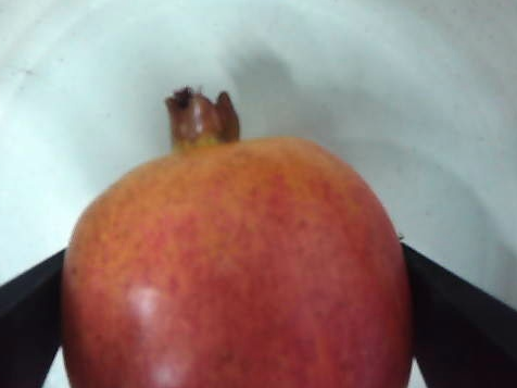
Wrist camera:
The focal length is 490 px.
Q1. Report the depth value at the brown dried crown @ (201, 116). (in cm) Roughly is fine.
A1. 10 cm

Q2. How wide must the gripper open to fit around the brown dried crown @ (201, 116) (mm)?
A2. 15 mm

